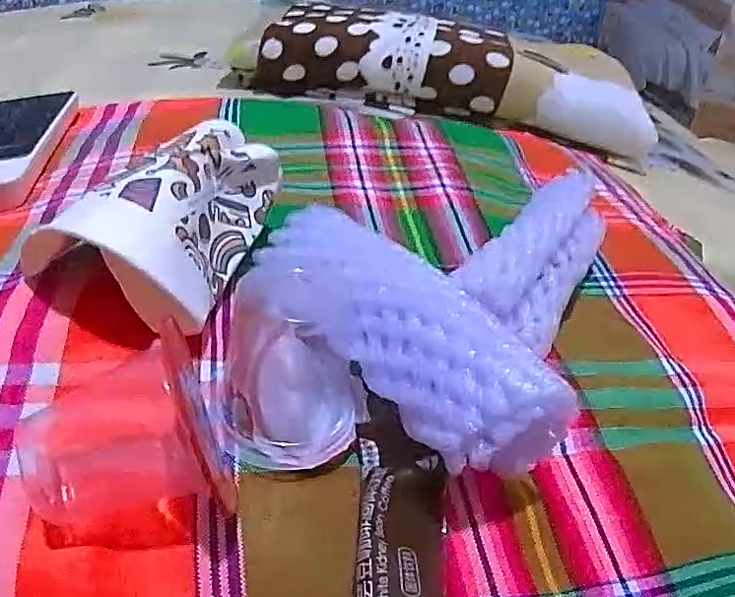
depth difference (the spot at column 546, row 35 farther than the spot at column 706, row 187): 59.8 centimetres
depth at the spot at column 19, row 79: 68.2 centimetres
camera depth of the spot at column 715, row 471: 17.0 centimetres
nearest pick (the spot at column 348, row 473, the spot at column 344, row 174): the spot at column 348, row 473
